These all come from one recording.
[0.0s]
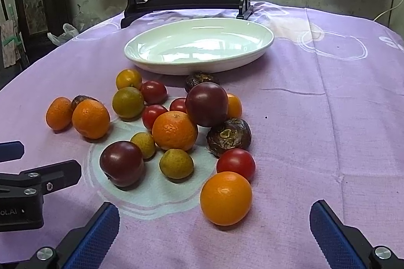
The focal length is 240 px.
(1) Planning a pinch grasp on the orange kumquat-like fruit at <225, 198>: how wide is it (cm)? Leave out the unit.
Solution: 3.6
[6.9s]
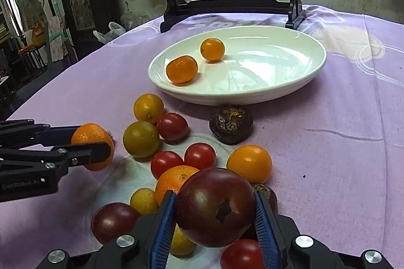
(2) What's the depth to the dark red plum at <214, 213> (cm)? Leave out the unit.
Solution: 9.8
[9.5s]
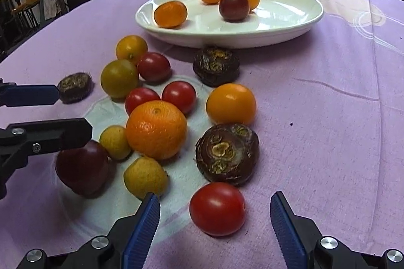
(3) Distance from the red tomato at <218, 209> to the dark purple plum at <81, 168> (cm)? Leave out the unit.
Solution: 8.8
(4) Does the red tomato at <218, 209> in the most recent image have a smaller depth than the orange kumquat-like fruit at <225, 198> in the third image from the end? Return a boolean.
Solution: True
